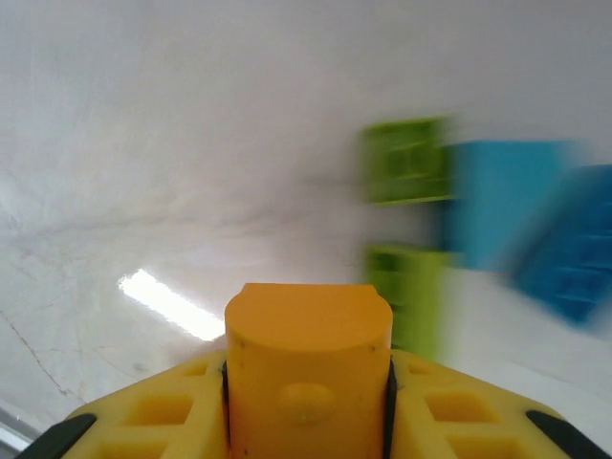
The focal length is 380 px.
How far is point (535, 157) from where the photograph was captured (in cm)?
13.7

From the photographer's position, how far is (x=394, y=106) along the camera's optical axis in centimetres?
16.5

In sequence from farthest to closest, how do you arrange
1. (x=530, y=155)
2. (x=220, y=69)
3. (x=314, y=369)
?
(x=220, y=69) → (x=530, y=155) → (x=314, y=369)

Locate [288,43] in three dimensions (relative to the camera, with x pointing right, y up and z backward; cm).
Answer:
(-0.6, 8.1, -16.2)

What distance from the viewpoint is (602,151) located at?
167mm

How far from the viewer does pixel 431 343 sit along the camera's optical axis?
14.6 cm

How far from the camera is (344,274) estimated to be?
6.79 inches

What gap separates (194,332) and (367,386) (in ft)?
0.407

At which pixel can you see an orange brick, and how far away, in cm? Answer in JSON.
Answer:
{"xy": [309, 336], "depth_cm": 6.8}

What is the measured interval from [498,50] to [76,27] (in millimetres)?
184

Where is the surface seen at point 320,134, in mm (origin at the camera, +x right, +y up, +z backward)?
(9, 43, -166)

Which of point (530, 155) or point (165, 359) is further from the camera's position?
point (165, 359)

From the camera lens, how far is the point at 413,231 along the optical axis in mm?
170

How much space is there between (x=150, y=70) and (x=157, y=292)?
99 mm

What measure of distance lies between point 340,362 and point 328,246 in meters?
0.107

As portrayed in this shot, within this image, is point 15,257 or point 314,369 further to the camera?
point 15,257

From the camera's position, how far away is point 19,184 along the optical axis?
0.548 ft

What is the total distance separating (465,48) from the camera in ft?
0.533
